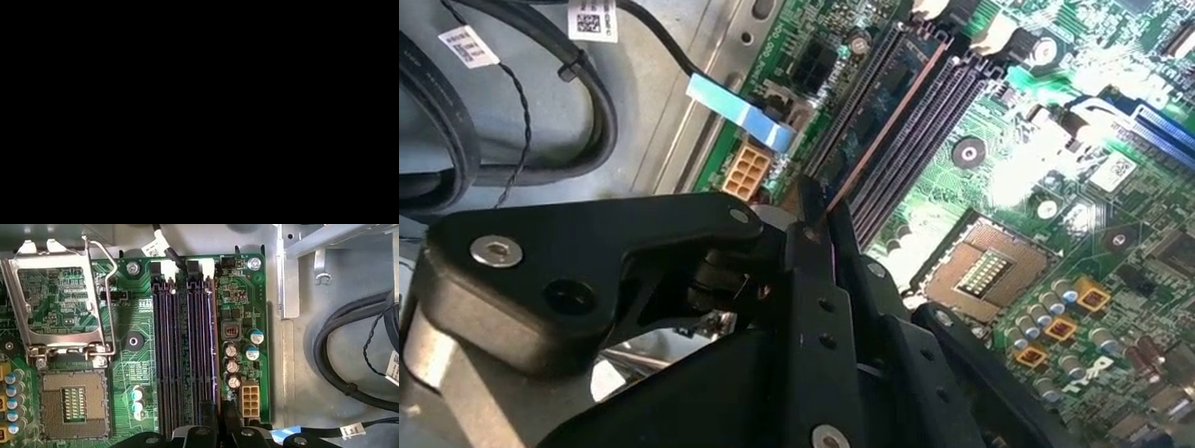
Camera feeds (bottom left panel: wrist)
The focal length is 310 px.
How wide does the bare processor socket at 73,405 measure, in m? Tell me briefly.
Maybe 0.039 m.
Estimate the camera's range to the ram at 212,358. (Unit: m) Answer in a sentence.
I'd say 0.174 m.
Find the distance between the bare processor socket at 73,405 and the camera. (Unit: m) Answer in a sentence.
It's 0.184 m away.
